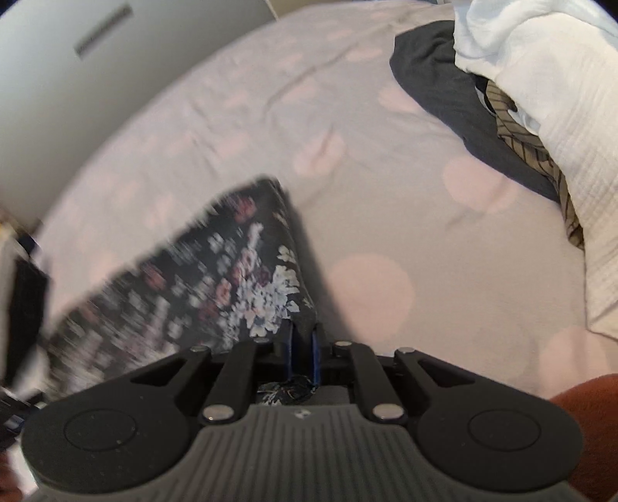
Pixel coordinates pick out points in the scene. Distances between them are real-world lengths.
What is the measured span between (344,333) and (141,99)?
75.97 inches

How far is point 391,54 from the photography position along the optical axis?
39.4 cm

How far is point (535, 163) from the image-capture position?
19.1cm

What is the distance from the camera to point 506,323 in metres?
0.164

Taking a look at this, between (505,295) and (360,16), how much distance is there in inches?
31.67

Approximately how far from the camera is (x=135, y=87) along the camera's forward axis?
1.346 metres

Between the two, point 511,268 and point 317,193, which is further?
point 317,193

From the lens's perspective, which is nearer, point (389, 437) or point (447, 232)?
point (389, 437)

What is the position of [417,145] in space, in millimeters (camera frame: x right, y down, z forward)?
(119, -118, 272)

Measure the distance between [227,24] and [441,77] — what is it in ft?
5.760

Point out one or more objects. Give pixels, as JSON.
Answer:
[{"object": "rust-coloured sleeve", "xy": [587, 424]}, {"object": "floral garment", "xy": [216, 278]}]

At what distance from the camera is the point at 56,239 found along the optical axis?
0.618 m

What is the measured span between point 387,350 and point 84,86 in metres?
2.056

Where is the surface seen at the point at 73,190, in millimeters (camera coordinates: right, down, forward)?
(-855, -250, 792)

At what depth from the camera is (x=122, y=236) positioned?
42.0 cm

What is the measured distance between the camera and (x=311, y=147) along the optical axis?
0.332m

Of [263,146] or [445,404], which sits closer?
[445,404]

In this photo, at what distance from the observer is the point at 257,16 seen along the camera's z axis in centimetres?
136.8
